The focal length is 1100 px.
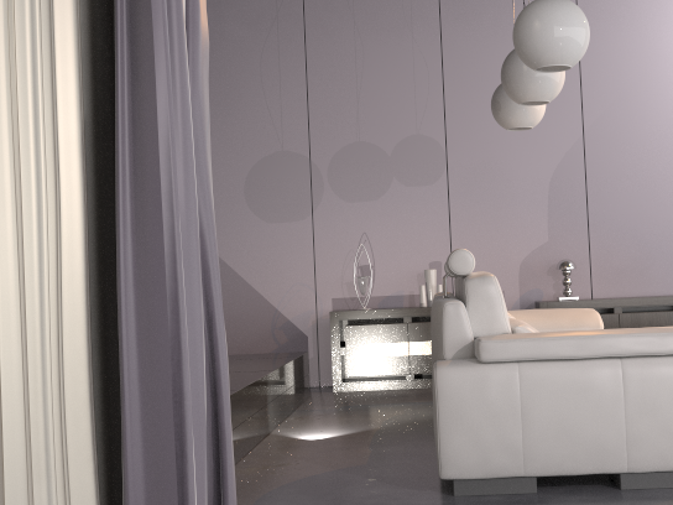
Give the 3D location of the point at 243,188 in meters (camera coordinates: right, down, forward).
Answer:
(-0.68, -0.47, 8.08)

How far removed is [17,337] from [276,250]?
20.1ft

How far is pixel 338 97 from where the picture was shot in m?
8.04

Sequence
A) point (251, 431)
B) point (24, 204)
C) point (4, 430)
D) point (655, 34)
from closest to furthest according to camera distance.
point (4, 430) < point (24, 204) < point (251, 431) < point (655, 34)

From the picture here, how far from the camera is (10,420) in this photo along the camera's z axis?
6.27 ft

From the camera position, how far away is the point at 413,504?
3646 mm

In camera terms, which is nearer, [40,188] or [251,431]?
[40,188]

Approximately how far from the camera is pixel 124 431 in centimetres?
225

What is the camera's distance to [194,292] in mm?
2446

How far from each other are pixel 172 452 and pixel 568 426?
1799 millimetres

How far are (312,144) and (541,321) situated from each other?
262 centimetres

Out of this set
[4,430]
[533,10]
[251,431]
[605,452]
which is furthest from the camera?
[251,431]

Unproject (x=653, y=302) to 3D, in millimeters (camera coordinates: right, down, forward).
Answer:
(2169, 343, 7388)

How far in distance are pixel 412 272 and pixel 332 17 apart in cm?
197

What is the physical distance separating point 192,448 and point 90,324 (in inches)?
13.3

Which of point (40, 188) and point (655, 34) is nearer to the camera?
point (40, 188)

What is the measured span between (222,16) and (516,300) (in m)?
3.00

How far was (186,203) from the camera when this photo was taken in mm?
2452

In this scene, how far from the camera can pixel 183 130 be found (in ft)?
8.08

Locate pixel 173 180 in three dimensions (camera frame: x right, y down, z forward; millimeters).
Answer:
(-349, -156, 2378)

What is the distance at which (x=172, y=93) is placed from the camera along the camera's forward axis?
8.06ft

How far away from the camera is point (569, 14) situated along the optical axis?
4203 millimetres

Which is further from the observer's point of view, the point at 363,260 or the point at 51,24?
the point at 363,260
